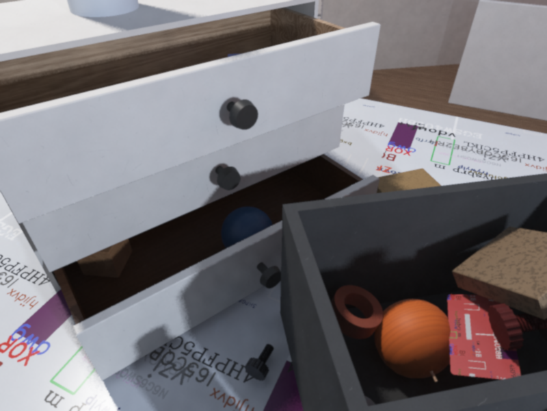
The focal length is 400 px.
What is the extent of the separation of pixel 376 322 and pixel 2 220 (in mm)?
567

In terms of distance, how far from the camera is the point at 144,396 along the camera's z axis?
1.319ft

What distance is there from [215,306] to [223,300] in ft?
0.038

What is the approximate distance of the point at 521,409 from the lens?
25.0cm

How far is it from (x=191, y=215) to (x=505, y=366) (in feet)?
1.424

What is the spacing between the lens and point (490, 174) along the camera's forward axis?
70.2 cm

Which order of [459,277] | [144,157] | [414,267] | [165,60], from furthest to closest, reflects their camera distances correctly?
1. [165,60]
2. [414,267]
3. [459,277]
4. [144,157]

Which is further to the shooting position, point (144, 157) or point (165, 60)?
point (165, 60)

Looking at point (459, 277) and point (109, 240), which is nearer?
point (459, 277)

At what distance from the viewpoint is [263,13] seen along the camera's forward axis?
566 mm

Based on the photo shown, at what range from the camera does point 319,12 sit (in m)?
1.779

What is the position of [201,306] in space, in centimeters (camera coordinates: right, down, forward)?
(-8.1, 11.3, 44.3)

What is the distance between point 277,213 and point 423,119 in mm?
453

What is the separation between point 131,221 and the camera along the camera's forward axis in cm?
42.3

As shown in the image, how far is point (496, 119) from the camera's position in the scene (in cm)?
245.2

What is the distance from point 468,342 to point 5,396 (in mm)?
459

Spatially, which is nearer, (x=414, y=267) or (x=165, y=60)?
(x=414, y=267)

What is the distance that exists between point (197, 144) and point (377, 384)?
30.4 cm

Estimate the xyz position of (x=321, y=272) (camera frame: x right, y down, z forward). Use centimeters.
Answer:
(5.1, 7.3, 42.7)

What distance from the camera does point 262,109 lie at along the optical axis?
402mm

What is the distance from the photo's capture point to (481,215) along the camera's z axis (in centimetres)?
41.6

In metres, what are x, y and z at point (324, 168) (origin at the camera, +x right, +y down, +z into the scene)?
(0.079, -0.058, 0.611)

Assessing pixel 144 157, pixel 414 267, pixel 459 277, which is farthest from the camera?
pixel 414 267
